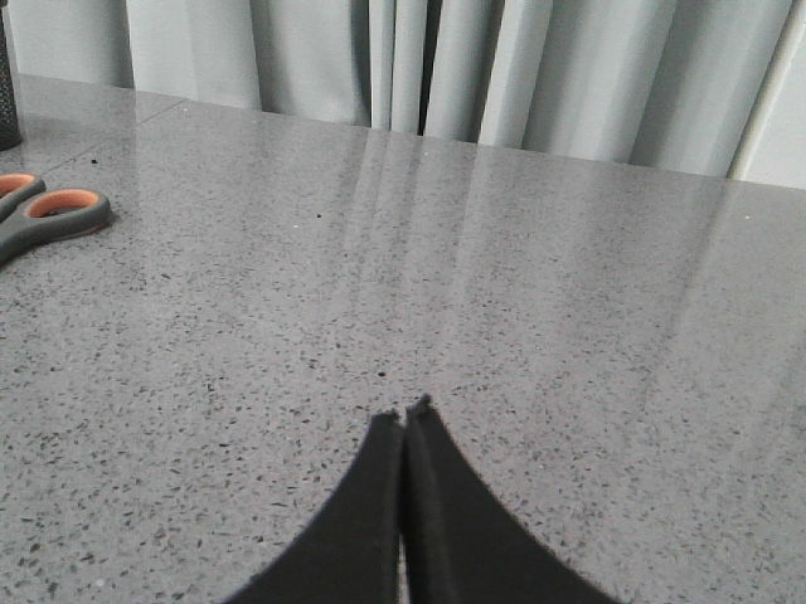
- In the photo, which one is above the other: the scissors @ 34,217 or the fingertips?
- the scissors @ 34,217
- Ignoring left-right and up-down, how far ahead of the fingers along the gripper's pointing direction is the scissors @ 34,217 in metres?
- 0.23 meters
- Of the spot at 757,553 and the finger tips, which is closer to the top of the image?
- the finger tips
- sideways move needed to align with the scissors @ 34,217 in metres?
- left 0.20 meters
